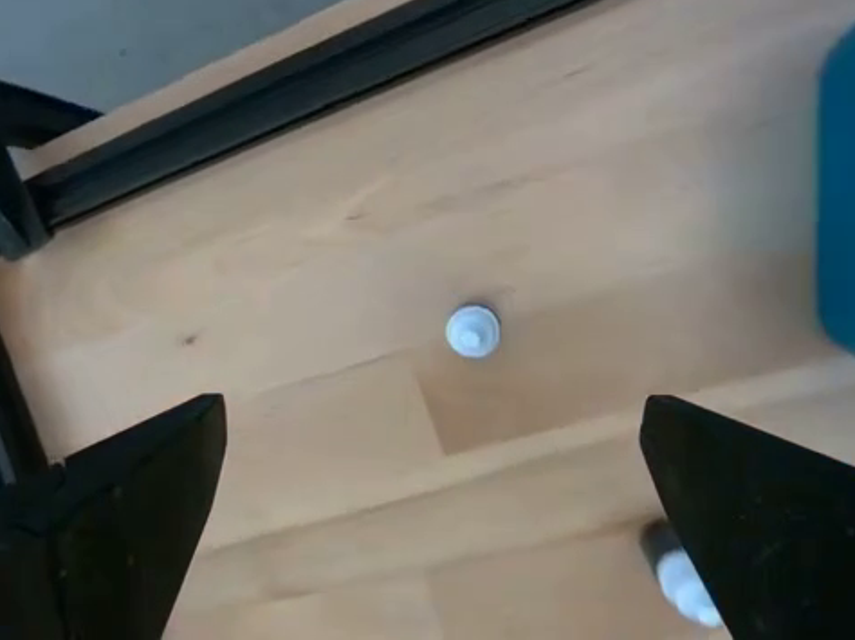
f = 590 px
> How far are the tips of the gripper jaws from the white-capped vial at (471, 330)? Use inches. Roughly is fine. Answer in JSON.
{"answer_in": 4}
